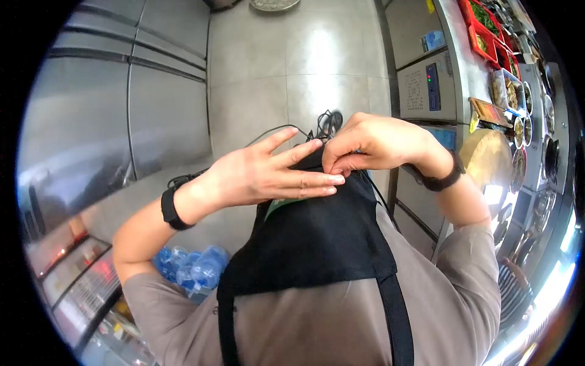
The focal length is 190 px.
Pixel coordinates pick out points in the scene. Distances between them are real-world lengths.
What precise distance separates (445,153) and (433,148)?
0.026 m

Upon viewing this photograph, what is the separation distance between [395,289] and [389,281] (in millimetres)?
13

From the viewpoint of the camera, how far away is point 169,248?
174.3cm

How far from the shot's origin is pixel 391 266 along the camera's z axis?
0.595 ft

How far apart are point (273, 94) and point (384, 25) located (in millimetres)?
1157

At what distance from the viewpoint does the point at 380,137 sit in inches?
6.76

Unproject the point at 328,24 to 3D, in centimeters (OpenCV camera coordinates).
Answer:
(20.9, -130.7, 112.7)

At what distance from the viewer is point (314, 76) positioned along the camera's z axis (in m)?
1.253

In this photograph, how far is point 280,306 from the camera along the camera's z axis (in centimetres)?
16.4

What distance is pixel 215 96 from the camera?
4.265 ft

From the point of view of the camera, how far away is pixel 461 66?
0.466 meters

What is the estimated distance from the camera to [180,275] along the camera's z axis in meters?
1.389

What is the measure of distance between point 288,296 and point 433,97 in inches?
41.89

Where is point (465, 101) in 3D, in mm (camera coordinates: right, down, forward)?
(682, -343, 506)

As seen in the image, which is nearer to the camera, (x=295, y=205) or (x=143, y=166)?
(x=295, y=205)

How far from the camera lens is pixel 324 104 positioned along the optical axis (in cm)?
128.3

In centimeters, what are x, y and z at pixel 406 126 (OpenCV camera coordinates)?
(11.5, -6.3, 18.0)

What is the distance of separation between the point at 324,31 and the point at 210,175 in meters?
1.579

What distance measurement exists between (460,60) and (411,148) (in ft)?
2.611

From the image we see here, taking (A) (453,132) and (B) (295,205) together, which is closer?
(B) (295,205)
